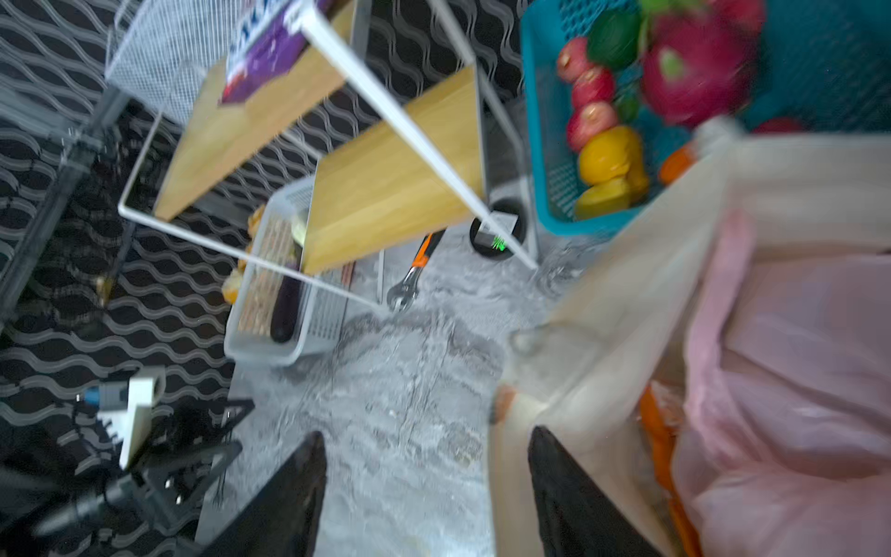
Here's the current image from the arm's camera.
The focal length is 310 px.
<question>The pink plastic bag at (794, 386): left or right of the hand?</question>
<answer>right</answer>
<question>Which way to the purple packet at (270, 63) from the tool tip, left or right?</question>
<answer>left</answer>
<question>you're the gripper. is the wooden shelf rack at (386, 184) less than 0.6m from your fingertips?</question>
<answer>yes</answer>
<question>Would lining up on the orange packet at (662, 449) mean heading right?</question>
<answer>yes</answer>
<question>you need to point at the orange packet at (662, 449) - up or down in your camera picture?</question>
<answer>down</answer>
<question>Fingertips to the wrench at (409, 284), what's the distance in metres? Roughly is fine.</question>
<answer>0.44</answer>
<question>How deep is the purple packet at (270, 63) relative to the fingertips, in the gripper's pointing direction in metres? Roughly is fine.</question>
<answer>0.19</answer>
